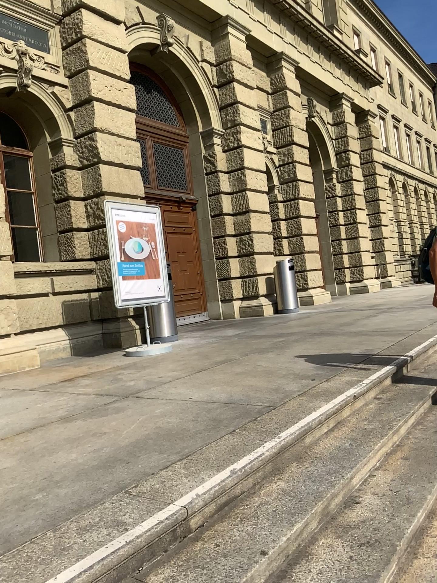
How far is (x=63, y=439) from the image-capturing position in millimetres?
2906

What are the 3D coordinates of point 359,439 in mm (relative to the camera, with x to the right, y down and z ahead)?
(814, 884, 2787)

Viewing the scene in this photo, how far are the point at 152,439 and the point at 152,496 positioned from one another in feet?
2.36

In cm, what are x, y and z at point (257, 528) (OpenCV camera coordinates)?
(16, 95, 190)

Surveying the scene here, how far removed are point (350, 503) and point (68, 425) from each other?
1.84m

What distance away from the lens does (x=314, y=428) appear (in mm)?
2953

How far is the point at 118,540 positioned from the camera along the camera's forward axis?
1629 millimetres

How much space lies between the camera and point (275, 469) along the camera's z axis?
247 cm

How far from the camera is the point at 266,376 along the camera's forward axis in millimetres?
3992

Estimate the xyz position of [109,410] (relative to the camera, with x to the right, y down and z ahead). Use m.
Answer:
(-0.77, 0.88, 3.45)

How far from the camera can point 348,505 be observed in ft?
7.52

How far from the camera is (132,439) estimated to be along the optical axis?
2727 millimetres

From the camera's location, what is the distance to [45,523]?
1.81 meters

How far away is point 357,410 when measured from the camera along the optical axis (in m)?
3.32

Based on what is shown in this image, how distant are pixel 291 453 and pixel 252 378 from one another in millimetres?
1298
